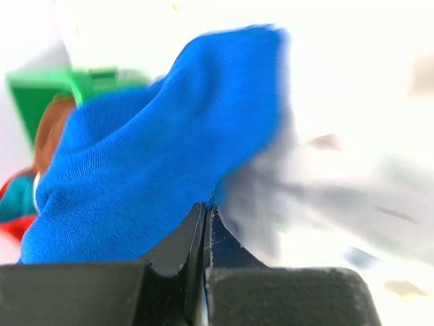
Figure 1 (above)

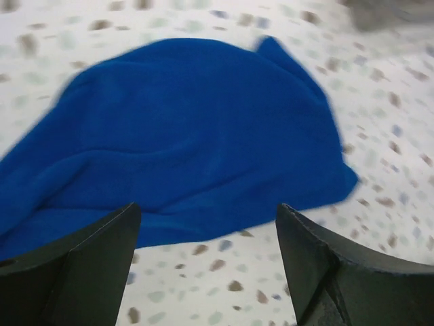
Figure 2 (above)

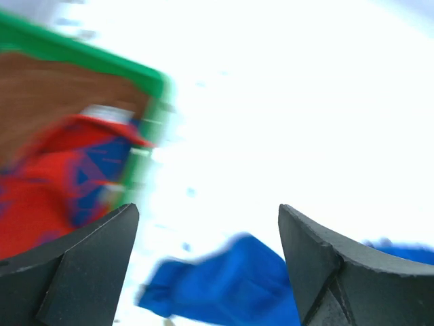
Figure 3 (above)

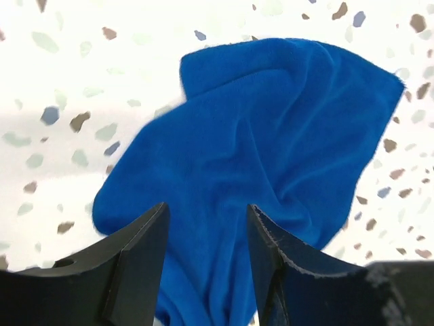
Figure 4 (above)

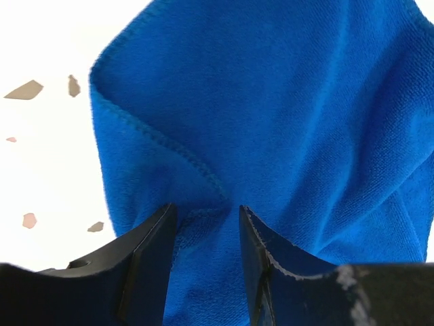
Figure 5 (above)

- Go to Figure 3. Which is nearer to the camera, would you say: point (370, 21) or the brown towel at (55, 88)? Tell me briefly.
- The brown towel at (55, 88), it seems.
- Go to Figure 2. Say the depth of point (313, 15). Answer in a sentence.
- I'd estimate 14.1 inches.
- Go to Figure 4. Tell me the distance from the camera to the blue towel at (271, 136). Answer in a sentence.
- It's roughly 10.1 inches from the lens.
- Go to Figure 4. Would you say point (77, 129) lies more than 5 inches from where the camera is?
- Yes.
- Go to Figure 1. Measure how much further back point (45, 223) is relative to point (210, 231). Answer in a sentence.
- I'd say 1.8 inches.
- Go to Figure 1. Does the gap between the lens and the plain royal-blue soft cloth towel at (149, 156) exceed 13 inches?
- No.
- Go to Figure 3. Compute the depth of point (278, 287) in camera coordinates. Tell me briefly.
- Roughly 14.7 inches from the viewpoint.
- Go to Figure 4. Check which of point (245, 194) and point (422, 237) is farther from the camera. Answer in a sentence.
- The farther one is point (422, 237).
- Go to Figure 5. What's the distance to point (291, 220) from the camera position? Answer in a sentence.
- It's roughly 6.7 inches from the lens.
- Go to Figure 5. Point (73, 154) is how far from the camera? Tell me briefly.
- About 5.6 inches.
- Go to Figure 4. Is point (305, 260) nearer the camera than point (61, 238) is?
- Yes.
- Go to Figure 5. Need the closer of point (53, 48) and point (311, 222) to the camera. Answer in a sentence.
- Point (53, 48) is closest.
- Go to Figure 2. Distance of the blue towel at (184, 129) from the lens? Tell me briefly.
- Looks like 12.6 inches.
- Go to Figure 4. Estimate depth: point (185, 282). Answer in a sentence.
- It's 10.3 inches away.
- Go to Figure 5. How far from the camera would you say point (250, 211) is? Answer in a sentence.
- Its depth is about 5.1 inches.
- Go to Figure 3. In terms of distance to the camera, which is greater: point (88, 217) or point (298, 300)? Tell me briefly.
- Probably point (88, 217).
